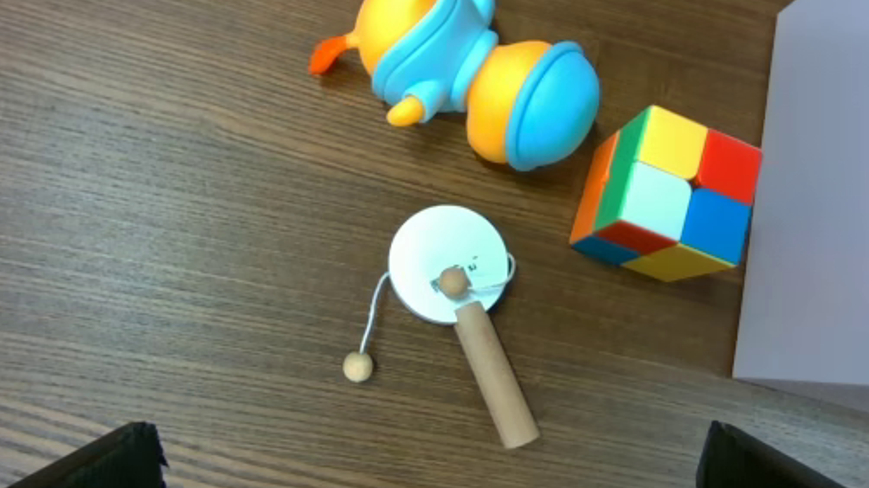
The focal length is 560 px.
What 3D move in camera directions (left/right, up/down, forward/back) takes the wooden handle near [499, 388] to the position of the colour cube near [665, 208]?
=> Right 0.061 metres, up 0.070 metres, back 0.012 metres
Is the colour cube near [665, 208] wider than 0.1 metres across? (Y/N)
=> N
